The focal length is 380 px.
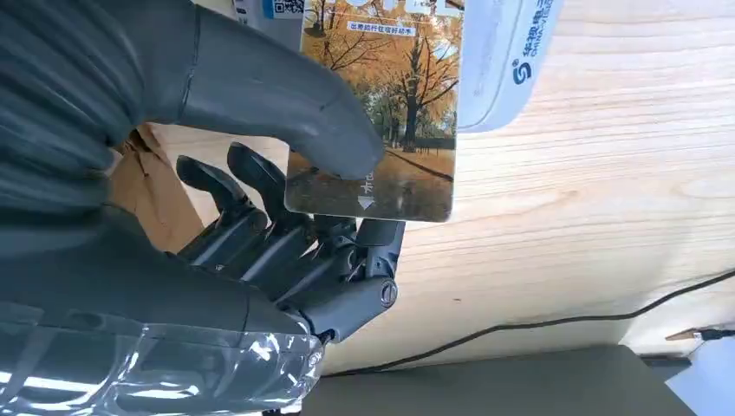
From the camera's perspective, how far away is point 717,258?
0.322 metres

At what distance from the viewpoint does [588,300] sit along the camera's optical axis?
34.7cm

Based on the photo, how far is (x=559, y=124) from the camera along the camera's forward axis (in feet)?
0.664

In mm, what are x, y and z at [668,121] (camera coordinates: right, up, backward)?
(170, 50, -210)

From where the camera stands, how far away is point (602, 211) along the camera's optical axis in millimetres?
258

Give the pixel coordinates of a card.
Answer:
(390, 130)

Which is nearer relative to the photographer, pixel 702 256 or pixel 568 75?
pixel 568 75

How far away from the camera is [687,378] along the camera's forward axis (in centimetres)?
46.4

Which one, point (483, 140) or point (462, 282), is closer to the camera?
point (483, 140)

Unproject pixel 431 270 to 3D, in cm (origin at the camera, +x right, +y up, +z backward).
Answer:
(4.8, -4.6, -28.4)

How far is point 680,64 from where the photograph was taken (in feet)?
0.609

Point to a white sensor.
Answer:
(507, 61)

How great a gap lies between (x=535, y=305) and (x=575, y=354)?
11.5cm

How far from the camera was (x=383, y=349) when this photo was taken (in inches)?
14.54

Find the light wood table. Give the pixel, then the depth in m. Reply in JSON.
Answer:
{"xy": [607, 199], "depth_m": 0.250}

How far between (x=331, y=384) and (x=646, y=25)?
37.6cm

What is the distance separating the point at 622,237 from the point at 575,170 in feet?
0.320

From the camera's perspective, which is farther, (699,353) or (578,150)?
(699,353)

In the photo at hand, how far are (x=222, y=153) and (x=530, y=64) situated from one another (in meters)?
0.159

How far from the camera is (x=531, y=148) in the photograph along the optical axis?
0.211m
